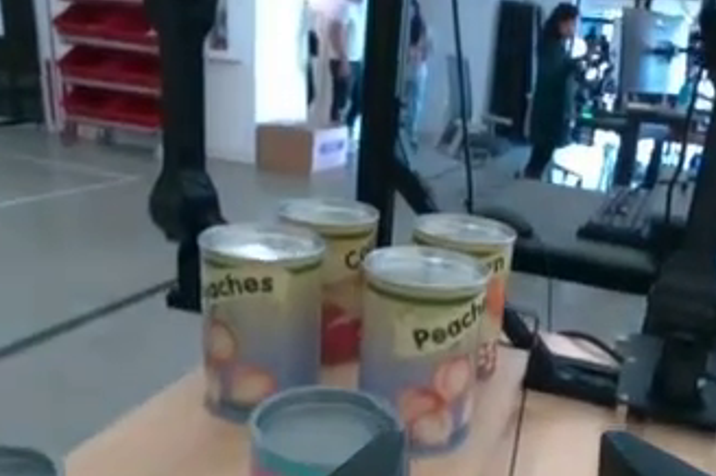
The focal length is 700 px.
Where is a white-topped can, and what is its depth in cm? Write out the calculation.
Location: (343, 221)
Edges: (328, 199), (328, 363)
Size in the image = 363 - 199 = 164 px
Real size: about 10.9 cm
Distance from the camera = focal length * real size / size in the image = 700 * 10.9 / 164 = 46.5 cm
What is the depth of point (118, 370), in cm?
256.2
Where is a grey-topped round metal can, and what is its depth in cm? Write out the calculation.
Location: (260, 256)
Edges: (205, 323), (320, 318)
Size in the image = sqrt((320 - 205)^2 + (323 - 318)^2) = 115 px
Real size: about 6.2 cm
Distance from the camera = focal length * real size / size in the image = 700 * 6.2 / 115 = 37.7 cm
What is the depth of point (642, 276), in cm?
112.9
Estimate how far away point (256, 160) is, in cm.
524.9
